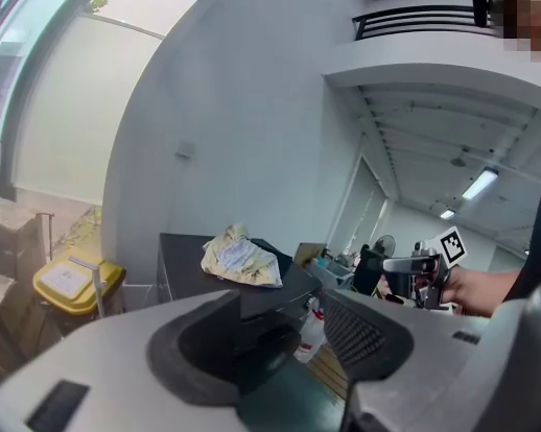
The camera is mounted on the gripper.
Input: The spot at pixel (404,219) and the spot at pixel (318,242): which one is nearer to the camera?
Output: The spot at pixel (318,242).
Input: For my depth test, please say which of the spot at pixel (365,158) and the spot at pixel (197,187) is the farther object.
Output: The spot at pixel (365,158).
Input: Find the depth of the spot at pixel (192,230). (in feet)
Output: Roughly 3.2 feet.
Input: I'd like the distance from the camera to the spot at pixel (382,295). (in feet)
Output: Roughly 6.9 feet.
